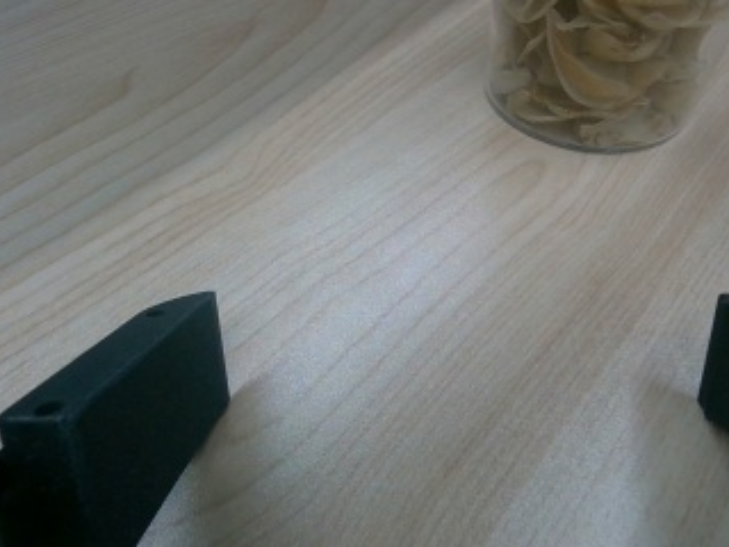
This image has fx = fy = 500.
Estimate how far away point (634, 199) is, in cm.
16.4
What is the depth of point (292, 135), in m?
0.183
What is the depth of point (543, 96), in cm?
17.1
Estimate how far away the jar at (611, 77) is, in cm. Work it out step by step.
True size ≈ 6.8 cm
Opposite edges: (490, 77), (695, 77)
Apparent size = 695 − 490 = 205 px
Depth = focal length × true size / apparent size = 500 × 6.8 / 205 = 16.6 cm
